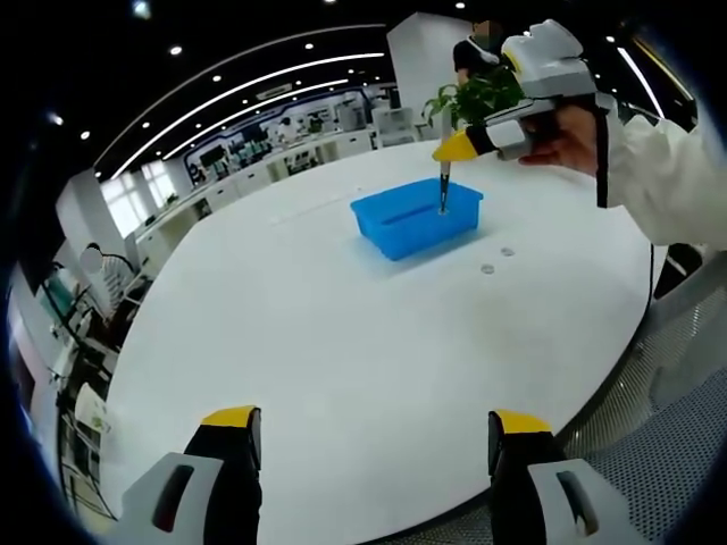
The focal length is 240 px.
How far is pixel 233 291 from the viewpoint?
0.340m

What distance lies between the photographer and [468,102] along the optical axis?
481mm

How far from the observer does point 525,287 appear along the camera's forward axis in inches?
9.15

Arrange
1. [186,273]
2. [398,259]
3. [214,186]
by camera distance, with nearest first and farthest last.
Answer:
1. [398,259]
2. [186,273]
3. [214,186]

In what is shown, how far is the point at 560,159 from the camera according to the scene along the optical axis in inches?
6.20

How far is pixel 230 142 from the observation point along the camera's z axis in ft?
12.171

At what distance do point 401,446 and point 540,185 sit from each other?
607 mm

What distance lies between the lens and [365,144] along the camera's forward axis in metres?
2.366

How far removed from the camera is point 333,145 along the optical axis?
235.2 cm

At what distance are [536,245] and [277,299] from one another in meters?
0.366

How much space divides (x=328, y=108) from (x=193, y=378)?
5.617 metres

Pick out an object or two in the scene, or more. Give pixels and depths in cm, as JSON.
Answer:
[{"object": "loose washers", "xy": [485, 269], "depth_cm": 26.5}, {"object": "container", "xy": [415, 221], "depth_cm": 28.4}]

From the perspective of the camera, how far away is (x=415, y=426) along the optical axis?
158mm

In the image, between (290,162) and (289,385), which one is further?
(290,162)

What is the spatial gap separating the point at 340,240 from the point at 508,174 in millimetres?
489

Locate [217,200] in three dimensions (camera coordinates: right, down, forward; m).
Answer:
(-1.807, -1.062, 2.120)

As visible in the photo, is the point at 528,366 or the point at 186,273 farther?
the point at 186,273

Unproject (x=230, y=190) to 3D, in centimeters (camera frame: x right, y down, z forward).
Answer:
(-163.8, -115.7, 211.7)
